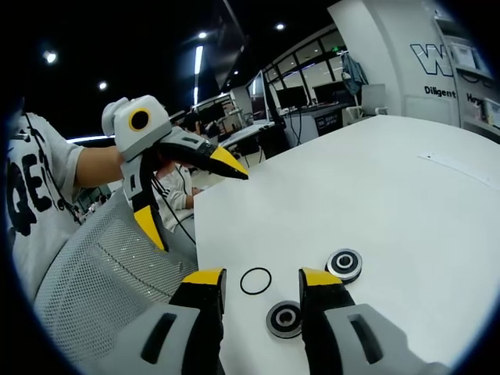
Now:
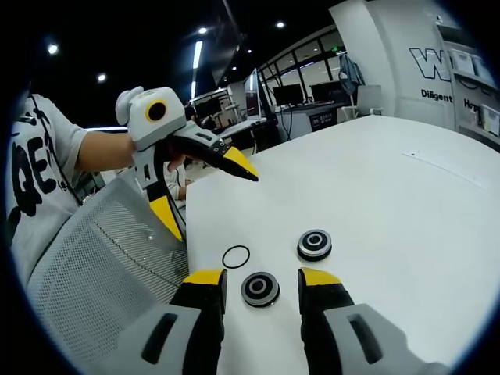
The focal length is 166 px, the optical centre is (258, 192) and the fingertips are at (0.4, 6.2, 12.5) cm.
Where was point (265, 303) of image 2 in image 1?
[294, 335]
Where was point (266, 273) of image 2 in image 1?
[293, 302]
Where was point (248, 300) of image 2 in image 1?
[275, 332]
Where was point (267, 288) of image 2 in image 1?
[296, 320]
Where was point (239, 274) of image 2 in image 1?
[262, 302]
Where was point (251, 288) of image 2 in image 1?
[278, 320]
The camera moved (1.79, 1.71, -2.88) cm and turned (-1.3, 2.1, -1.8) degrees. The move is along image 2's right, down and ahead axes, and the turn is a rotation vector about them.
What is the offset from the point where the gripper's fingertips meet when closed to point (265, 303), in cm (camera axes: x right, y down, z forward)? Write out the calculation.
Same point in image 1: (294, 335)
Lens distortion: too large to triangulate
Depth by eye ≈ 13.9 cm
Right of the camera ≈ 0.7 cm
Down from the camera ≈ 11.1 cm
Offset = (right, down, depth) - fingertips = (0.7, 11.1, 13.9) - (0.4, 6.2, 12.5) = (0.3, 4.9, 1.4) cm
Is that point where the fingertips would close? no
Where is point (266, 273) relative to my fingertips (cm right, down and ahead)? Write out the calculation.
Same point in image 1: (293, 302)
Lens distortion: too large to triangulate
Depth by eye ≈ 16.9 cm
Right of the camera ≈ 0.9 cm
Down from the camera ≈ 9.1 cm
Offset = (right, down, depth) - fingertips = (0.9, 9.1, 16.9) - (0.4, 6.2, 12.5) = (0.5, 2.9, 4.4) cm
Is that point where the fingertips would close? no
